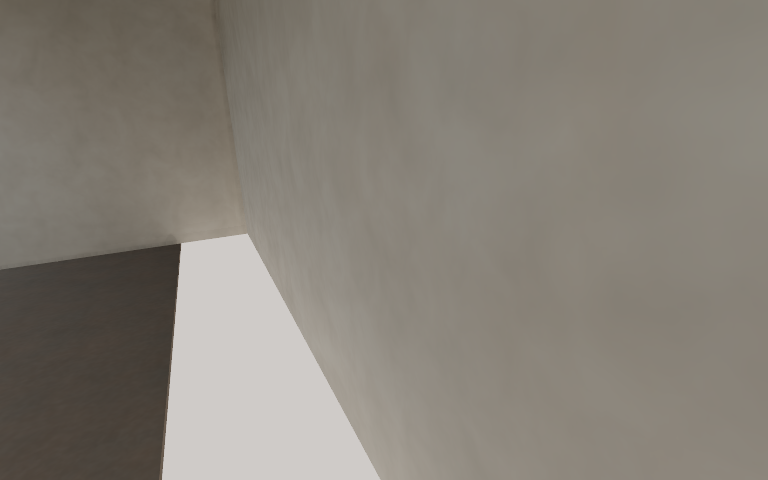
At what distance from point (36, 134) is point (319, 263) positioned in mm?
4666

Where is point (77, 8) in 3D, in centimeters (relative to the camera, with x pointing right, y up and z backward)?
(-343.0, 259.1, -468.6)

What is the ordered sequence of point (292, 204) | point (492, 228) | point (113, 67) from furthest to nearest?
1. point (113, 67)
2. point (292, 204)
3. point (492, 228)

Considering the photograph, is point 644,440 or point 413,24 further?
point 413,24

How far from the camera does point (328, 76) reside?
1.586m

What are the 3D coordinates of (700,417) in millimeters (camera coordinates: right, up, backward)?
(382, -214, -505)

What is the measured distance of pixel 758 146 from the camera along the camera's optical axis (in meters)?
0.412

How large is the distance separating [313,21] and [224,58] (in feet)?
13.307

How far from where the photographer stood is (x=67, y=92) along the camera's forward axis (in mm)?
4823

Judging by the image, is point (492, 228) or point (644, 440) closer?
point (644, 440)

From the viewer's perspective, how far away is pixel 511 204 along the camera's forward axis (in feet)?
2.479

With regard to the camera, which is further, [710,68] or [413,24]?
[413,24]

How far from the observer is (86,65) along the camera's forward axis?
4.836 m

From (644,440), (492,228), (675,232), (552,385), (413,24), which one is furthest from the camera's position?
(413,24)

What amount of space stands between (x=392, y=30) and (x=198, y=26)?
5.187 metres

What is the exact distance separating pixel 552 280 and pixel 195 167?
5.688m

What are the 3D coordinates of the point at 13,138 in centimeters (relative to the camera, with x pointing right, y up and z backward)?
(-418.1, 114.5, -472.4)

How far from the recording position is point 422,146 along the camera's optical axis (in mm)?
1017

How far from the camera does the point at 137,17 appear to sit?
16.155 ft

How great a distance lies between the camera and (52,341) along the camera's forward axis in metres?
3.161

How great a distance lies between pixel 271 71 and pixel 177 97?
3401 mm

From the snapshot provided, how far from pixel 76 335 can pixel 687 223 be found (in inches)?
155.45

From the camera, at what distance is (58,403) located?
95.52 inches
